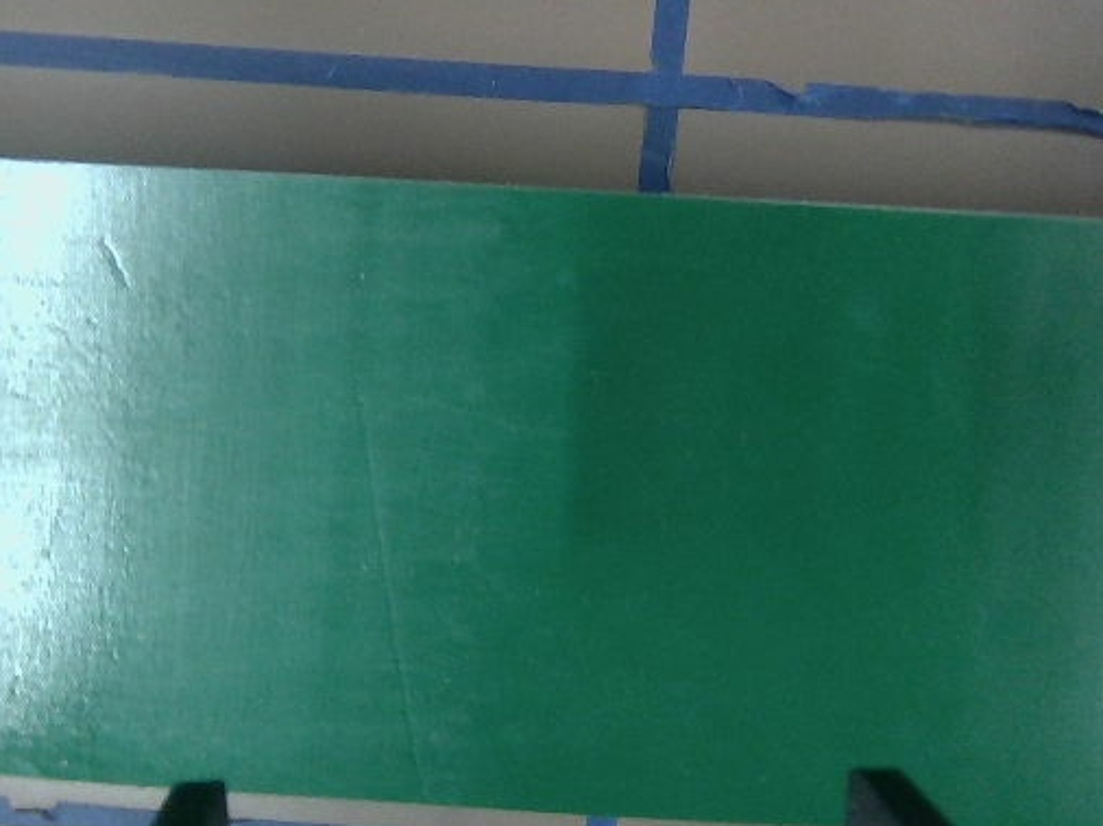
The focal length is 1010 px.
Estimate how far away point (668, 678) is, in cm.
24.7
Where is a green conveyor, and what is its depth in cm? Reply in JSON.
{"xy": [517, 476], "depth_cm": 24.6}
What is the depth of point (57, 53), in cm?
30.7
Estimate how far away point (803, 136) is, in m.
0.303
